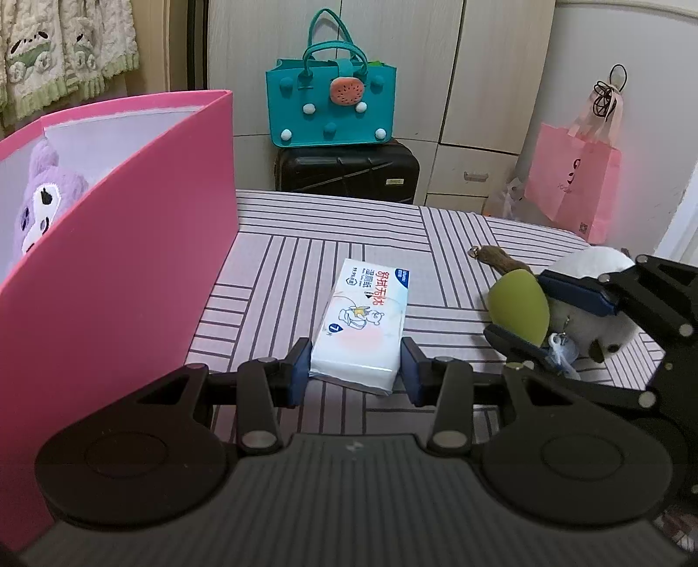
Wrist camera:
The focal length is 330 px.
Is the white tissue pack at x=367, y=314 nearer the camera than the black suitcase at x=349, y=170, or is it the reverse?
The white tissue pack.

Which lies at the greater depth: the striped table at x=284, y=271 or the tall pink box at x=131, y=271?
The striped table.

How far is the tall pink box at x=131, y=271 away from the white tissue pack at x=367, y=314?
112 millimeters.

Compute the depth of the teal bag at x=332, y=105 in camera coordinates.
671 millimeters.

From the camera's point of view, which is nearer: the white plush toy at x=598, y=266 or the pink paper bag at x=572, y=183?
The white plush toy.

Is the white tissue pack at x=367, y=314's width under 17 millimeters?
Nope.

